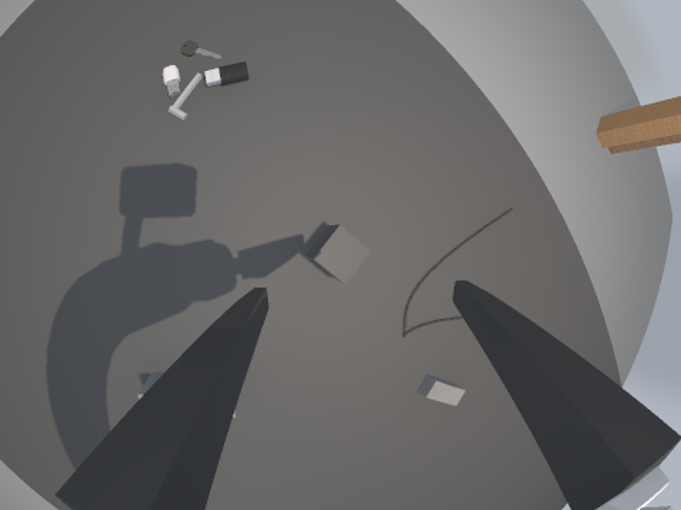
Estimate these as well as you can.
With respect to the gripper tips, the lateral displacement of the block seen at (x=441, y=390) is 0.118 m right.
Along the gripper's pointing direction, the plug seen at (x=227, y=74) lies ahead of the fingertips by 0.172 m.
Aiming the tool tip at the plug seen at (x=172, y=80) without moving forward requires 0.171 m left and 0.137 m up.
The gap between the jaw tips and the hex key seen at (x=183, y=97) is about 0.256 m.
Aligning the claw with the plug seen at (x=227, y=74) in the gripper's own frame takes 0.115 m left and 0.137 m up.
